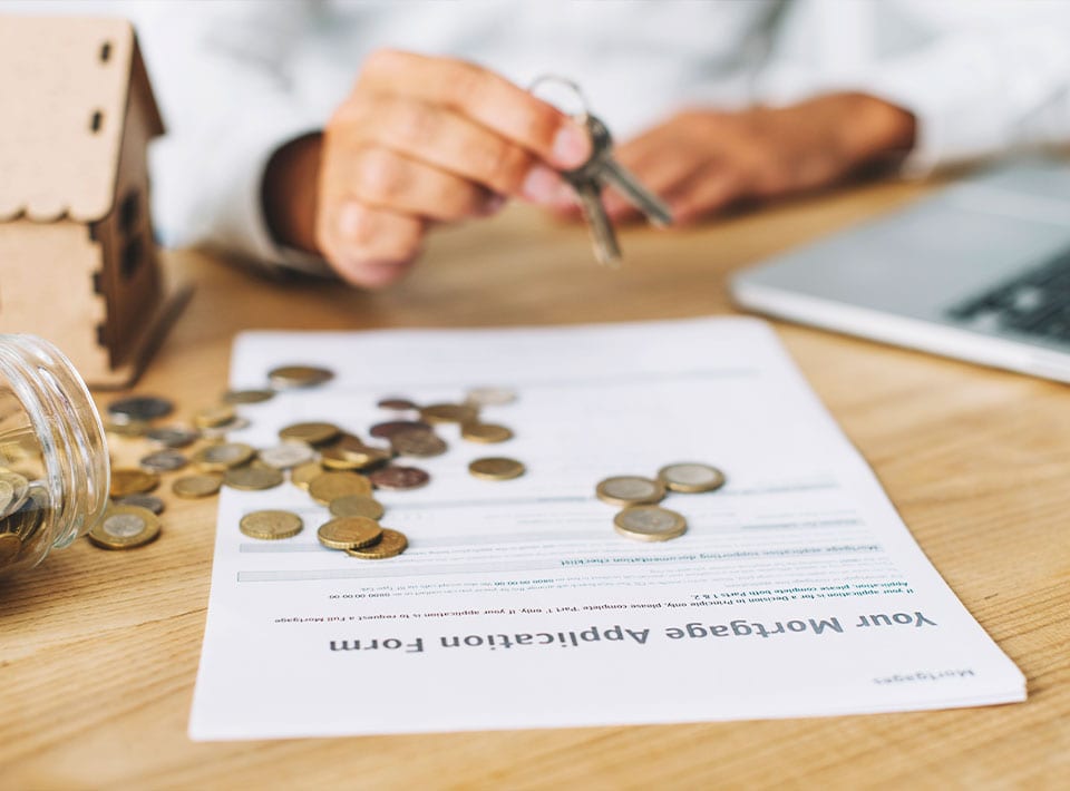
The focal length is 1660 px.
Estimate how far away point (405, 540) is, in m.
0.51
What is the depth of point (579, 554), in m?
0.50
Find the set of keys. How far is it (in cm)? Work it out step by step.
Pixel: (602, 179)
Opposite edges: (560, 77), (620, 260)
Apparent size = sqrt((620 - 560)^2 + (260 - 77)^2) = 193 px
Actual size: about 7.6 cm
Distance = focal length * actual size / apparent size = 1660 * 7.6 / 193 = 65.4 cm
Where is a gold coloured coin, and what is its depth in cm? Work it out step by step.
Pixel: (650, 524)
Opposite edges: (613, 521), (687, 526)
Apparent size = sqrt((687 - 613)^2 + (526 - 521)^2) = 74 px
Actual size: about 2.3 cm
Distance = focal length * actual size / apparent size = 1660 * 2.3 / 74 = 51.6 cm
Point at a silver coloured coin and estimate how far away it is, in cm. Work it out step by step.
Pixel: (139, 408)
Opposite edges: (108, 411), (174, 406)
Apparent size = sqrt((174 - 108)^2 + (411 - 406)^2) = 66 px
Actual size: about 2.4 cm
Distance = focal length * actual size / apparent size = 1660 * 2.4 / 66 = 60.4 cm
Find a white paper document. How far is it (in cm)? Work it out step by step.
Pixel: (564, 566)
Opposite edges: (216, 546), (965, 539)
Apparent size = sqrt((965 - 216)^2 + (546 - 539)^2) = 749 px
Actual size: about 22.1 cm
Distance = focal length * actual size / apparent size = 1660 * 22.1 / 749 = 49.0 cm
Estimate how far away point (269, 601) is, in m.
0.48
